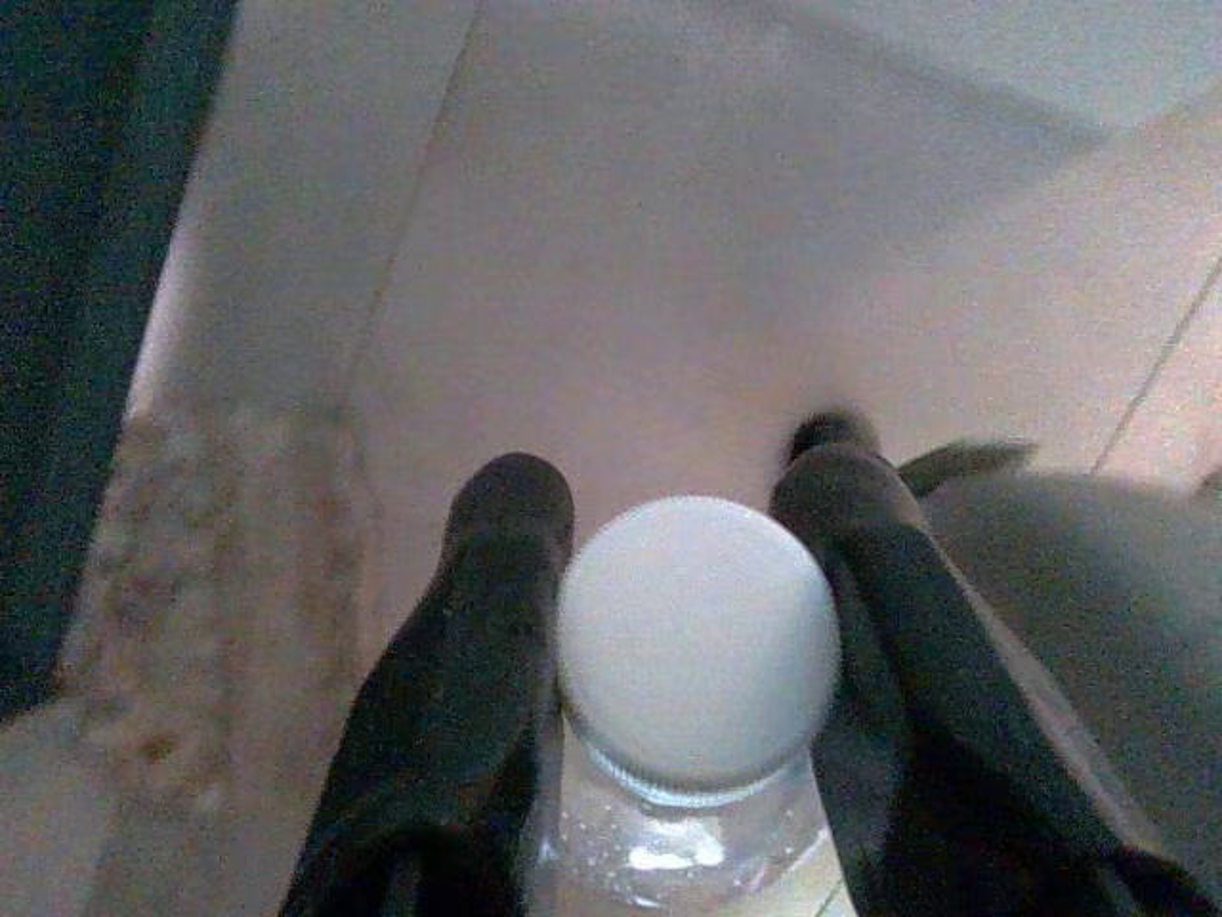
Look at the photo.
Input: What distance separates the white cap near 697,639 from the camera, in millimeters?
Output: About 73 mm.
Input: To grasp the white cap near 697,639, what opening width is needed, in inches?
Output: About 1.0 in.
